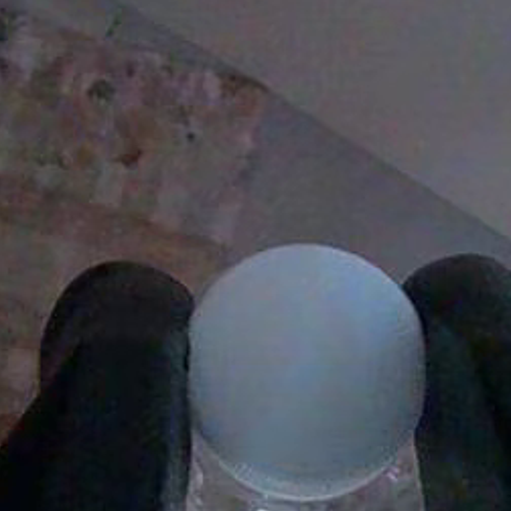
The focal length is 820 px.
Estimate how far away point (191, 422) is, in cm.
8.7
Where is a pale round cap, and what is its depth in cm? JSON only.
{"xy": [307, 372], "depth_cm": 8.6}
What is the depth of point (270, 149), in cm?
67.0
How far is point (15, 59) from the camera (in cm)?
68.7
